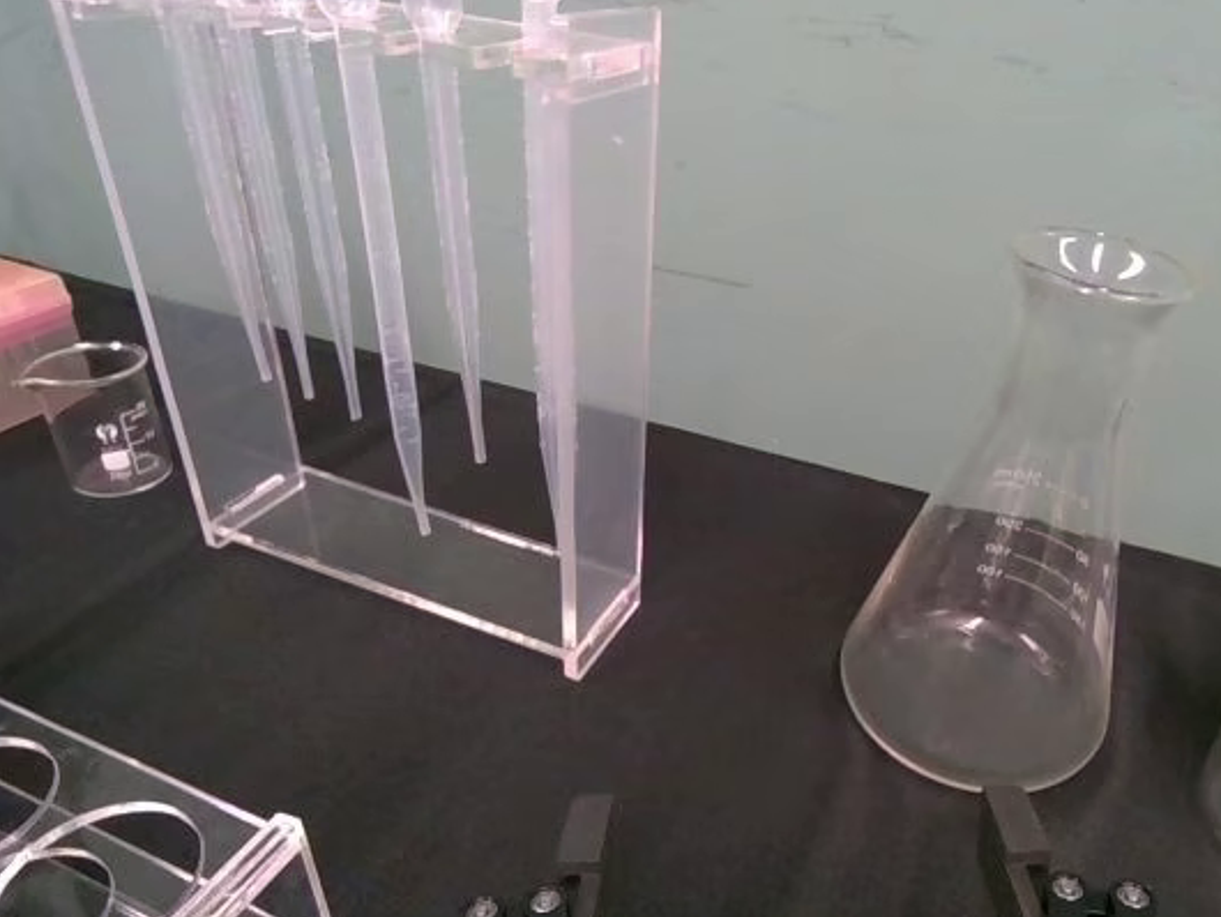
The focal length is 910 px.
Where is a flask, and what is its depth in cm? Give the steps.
Pixel: (1000, 607)
Endpoints: (956, 787), (1060, 230)
Apparent span = √((1060 - 956)² + (787 - 230)²) = 567 px
Actual span ≈ 15.7 cm
Depth = focal length · actual span / apparent span = 910 · 15.7 / 567 = 25.2 cm
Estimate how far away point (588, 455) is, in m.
0.253
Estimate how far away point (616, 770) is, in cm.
26.3
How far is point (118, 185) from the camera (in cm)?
25.6
